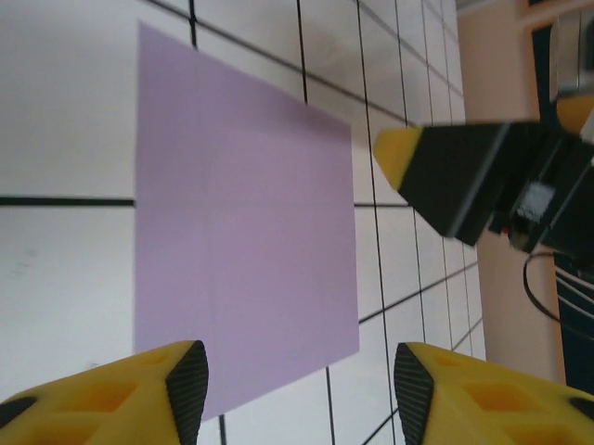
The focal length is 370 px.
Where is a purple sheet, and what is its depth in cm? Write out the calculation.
Position in the image: (246, 212)
Edges: (245, 403), (248, 76)
Apparent size = √((248 − 245)² + (403 − 76)²) = 327 px
Real size ≈ 19.4 cm
Distance from the camera = focal length × real size / apparent size = 370 × 19.4 / 327 = 22.0 cm
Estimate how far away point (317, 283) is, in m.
0.269
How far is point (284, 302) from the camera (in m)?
0.239
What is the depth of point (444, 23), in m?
0.596
